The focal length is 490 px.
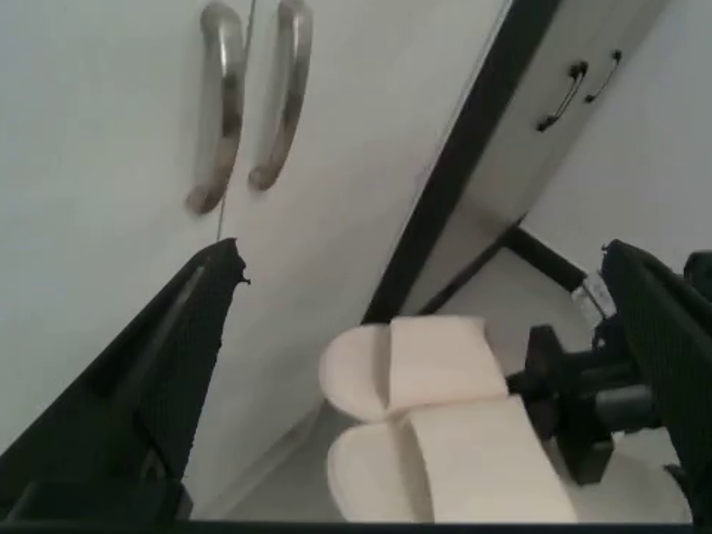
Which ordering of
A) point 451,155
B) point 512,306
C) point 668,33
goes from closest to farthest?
point 451,155 → point 668,33 → point 512,306

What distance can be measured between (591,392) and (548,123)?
59.5 centimetres

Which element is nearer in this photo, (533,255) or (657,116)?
(657,116)

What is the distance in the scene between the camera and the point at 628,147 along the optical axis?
1.015 meters

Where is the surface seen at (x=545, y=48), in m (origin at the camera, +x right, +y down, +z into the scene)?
(0.224, -0.259, 0.557)

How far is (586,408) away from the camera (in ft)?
0.948

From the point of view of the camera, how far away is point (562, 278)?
1.209 metres

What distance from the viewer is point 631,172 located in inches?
40.45

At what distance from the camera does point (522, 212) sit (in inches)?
44.93

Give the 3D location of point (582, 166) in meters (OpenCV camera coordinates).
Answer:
(0.524, -0.233, 1.087)

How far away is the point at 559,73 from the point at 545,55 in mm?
118

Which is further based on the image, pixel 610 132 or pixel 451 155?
pixel 610 132

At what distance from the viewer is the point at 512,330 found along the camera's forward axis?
42.52 inches

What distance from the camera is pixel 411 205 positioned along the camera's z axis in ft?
1.712

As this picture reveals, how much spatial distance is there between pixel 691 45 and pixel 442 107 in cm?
77.3

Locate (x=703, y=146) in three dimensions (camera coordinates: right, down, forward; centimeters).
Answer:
(70.4, -24.5, 92.7)

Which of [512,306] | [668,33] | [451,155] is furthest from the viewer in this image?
[512,306]

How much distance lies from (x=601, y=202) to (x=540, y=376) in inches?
36.41

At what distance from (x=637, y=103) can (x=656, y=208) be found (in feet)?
0.763

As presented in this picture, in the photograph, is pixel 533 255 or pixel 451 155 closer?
pixel 451 155

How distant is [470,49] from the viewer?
41.0cm

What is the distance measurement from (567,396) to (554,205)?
0.965 m

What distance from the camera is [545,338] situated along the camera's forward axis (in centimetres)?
31.6
